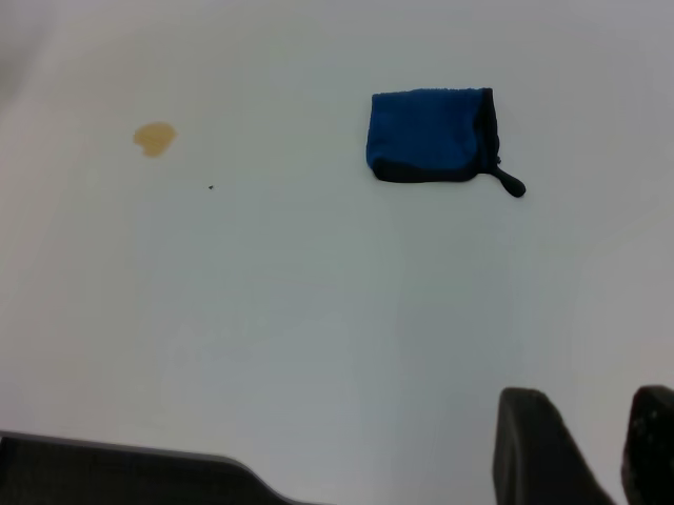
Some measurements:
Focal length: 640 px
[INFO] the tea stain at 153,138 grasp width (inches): 1.6
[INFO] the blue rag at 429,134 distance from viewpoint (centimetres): 62.2
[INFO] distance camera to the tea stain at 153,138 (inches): 25.1
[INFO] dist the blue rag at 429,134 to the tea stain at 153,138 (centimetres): 27.1
